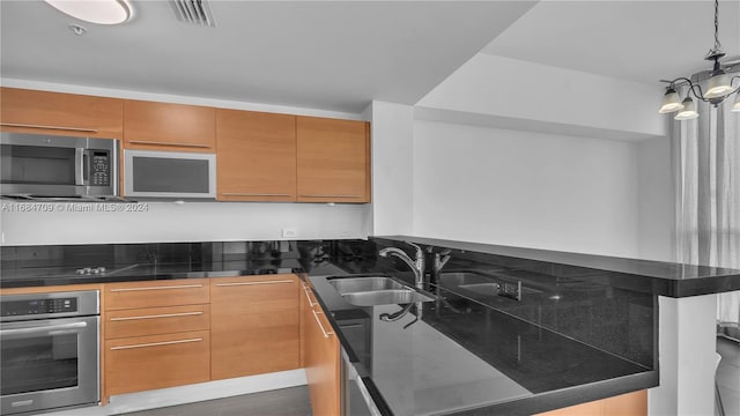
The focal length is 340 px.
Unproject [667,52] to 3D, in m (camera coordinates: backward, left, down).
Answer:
(-2.99, -2.62, -1.37)

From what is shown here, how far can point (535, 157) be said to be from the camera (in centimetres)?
374

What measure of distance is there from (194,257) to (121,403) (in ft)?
3.39

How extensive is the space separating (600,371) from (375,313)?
0.70 meters

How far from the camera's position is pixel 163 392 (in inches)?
89.7

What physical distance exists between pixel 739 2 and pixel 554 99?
1.26 metres

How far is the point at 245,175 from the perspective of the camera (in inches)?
102

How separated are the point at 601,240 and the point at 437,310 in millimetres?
3772

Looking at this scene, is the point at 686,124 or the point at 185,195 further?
the point at 686,124

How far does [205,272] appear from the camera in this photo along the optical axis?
7.46 ft

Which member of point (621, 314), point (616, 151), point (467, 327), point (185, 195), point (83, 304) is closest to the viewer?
point (621, 314)

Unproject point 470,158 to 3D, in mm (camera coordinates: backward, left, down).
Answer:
(-3467, -1023, -503)

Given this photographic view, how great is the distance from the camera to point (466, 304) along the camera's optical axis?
1362 millimetres

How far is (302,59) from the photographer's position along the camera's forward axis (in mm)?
2088

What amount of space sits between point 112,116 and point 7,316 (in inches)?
52.5

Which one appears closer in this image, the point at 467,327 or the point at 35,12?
the point at 467,327

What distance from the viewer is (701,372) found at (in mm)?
747

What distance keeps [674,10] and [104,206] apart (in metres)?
4.37

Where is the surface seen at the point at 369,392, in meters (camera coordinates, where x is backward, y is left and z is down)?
(-0.75, 0.00, 0.41)

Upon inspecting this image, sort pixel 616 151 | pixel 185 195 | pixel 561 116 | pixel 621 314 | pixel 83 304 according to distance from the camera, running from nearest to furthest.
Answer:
pixel 621 314, pixel 83 304, pixel 185 195, pixel 561 116, pixel 616 151

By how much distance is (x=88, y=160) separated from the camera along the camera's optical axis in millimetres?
2209

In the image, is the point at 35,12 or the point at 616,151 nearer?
the point at 35,12

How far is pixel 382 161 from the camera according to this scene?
2887 millimetres
